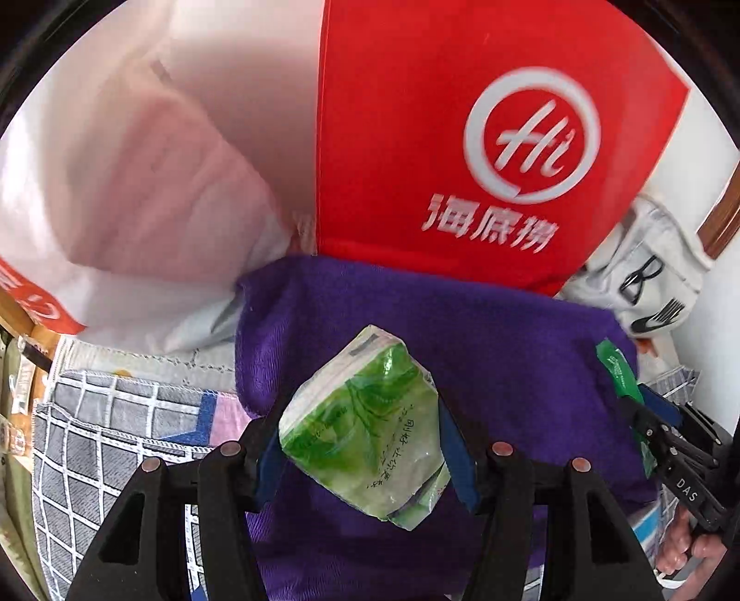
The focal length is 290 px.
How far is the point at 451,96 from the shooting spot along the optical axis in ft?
0.31

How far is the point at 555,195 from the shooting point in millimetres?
134

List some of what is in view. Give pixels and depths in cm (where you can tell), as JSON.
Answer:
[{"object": "folded purple terry towel", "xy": [463, 333], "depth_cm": 21.1}, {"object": "white plastic shopping bag", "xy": [129, 185]}, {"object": "white round logo", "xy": [476, 138], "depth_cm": 11.2}, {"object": "crinkly green-and-white plastic tissue pack", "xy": [366, 429], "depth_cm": 9.1}]

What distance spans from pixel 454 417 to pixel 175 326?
0.513 ft

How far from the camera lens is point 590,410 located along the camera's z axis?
0.20 m

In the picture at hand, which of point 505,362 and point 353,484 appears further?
point 505,362

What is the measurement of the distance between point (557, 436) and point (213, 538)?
0.792 feet

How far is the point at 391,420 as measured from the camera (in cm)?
9.6

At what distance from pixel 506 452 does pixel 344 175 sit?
14.7 centimetres

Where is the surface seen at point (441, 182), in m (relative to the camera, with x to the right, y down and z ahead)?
(0.042, -0.076, 0.139)

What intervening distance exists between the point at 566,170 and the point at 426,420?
157 mm

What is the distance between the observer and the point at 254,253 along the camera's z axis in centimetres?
16.3

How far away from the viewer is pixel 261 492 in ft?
0.21

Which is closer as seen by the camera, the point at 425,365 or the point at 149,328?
the point at 149,328

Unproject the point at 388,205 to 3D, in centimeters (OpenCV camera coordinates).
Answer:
(1.3, -6.8, 15.6)

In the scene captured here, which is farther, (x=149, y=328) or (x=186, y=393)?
(x=186, y=393)

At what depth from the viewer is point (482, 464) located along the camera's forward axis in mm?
67

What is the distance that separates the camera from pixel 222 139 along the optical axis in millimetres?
113
